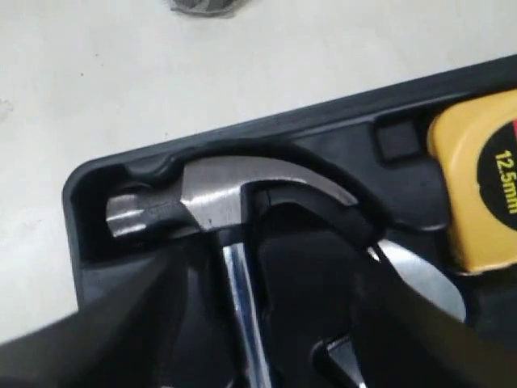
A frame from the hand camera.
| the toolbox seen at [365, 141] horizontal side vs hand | right |
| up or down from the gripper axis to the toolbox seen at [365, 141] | up |
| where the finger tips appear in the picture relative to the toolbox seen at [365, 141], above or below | below |
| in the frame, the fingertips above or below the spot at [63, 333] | above |
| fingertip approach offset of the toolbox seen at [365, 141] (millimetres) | 39 |
